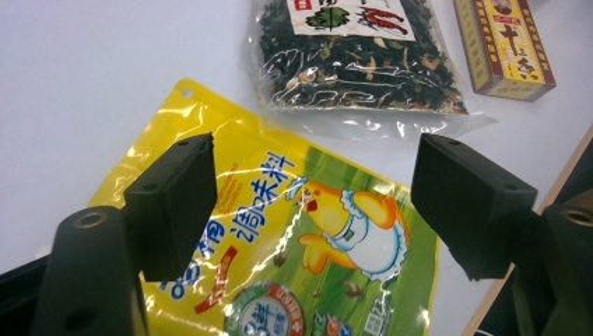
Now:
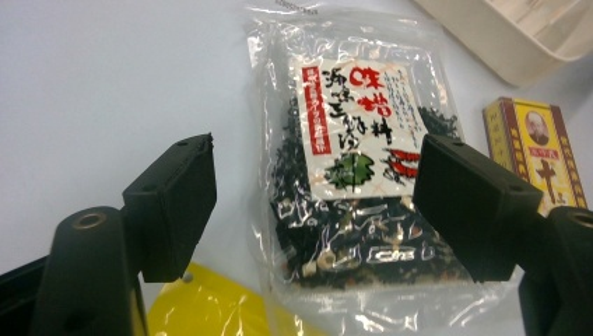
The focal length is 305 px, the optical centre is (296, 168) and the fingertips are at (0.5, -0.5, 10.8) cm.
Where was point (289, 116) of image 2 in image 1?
out of view
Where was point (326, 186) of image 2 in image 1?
[307, 28]
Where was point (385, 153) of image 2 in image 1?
[359, 9]
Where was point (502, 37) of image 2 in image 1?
out of view
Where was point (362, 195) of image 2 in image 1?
[339, 33]
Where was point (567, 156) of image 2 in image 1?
[529, 23]
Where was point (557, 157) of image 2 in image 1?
[519, 23]
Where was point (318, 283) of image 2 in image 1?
[301, 102]
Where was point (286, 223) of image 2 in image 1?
[272, 51]
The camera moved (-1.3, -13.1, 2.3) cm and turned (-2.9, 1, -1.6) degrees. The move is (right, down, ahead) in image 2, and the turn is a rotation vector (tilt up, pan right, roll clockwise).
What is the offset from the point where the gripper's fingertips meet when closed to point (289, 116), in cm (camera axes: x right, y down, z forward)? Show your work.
In image 1: out of view, so can't triangulate
Estimated depth ≈ 23.5 cm
Right of the camera = (x − centre x) × depth / focal length = (289 − 296) × 23.5 / 305 = -0.5 cm
Down from the camera = (y − centre y) × depth / focal length = (116 − 168) × 23.5 / 305 = -4.0 cm
Offset = (right, down, depth) − fingertips = (-0.5, -4.0, 23.5) − (0.5, -0.5, 10.8) = (-1.0, -3.5, 12.7) cm
Between the fingers? no
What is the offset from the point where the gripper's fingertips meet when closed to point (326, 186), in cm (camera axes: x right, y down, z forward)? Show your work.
In image 1: (307, 28)
Lens distortion: small
Corrected for the turn = (307, 28) rotated by (2.9, -1, 1.6) degrees = (306, 9)
Shift in y = 9 − 186 = -177 px
Pixels from centre = 9 − 168 = -159 px
Depth = (focal length × move down − pixels from centre × move ahead) / shift = (305 × (-13.1) − (-159) × 2.3) / (-177) = (-3995.5 − (-365.7)) / (-177) = -3629.8 / (-177) = 20.5 cm
Right of the camera = (x − centre x) × depth / focal length = (326 − 296) × 20.5 / 305 = 2.0 cm
Down from the camera = (y − centre y) × depth / focal length = (186 − 168) × 20.5 / 305 = 1.2 cm
Offset = (right, down, depth) − fingertips = (2.0, 1.2, 20.5) − (0.5, -0.5, 10.8) = (1.5, 1.7, 9.7) cm
Between the fingers? no
